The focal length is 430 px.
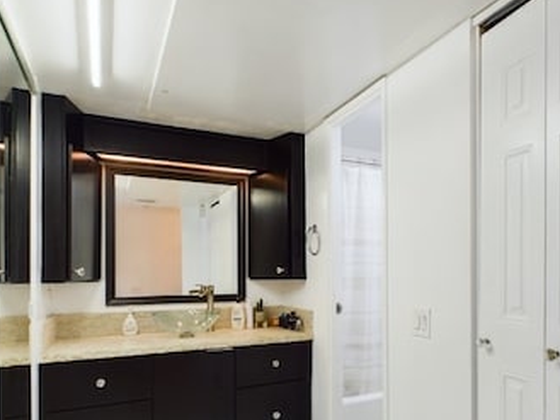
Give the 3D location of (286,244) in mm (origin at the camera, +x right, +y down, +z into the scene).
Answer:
(81, 281, 3285)

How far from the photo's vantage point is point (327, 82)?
253 centimetres

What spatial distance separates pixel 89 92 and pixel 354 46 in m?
1.61

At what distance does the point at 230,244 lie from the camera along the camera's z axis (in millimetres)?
3609

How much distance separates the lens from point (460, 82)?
184cm

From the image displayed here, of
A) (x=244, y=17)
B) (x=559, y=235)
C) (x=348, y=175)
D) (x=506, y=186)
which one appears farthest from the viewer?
(x=348, y=175)

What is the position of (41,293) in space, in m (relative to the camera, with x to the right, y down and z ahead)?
(-1.39, 0.53, 2.79)

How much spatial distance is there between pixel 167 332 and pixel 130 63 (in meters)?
1.86

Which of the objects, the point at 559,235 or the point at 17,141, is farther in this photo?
the point at 17,141

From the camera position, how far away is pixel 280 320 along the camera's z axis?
11.5 ft

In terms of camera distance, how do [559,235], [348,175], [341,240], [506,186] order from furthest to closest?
[348,175]
[341,240]
[506,186]
[559,235]

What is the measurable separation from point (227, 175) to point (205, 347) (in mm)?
1433

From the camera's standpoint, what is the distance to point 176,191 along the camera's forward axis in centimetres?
349

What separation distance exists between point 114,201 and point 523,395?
2899 millimetres

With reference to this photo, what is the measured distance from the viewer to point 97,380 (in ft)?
8.56

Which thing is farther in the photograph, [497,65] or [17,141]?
[17,141]

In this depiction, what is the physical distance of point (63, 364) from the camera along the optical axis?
8.39 ft

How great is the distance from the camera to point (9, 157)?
211cm

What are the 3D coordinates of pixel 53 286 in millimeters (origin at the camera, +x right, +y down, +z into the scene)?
(-1482, 553, 3125)

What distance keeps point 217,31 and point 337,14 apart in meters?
0.53

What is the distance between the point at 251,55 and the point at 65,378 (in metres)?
2.04

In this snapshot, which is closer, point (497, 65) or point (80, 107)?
point (497, 65)

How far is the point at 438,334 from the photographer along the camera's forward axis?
5.97 feet
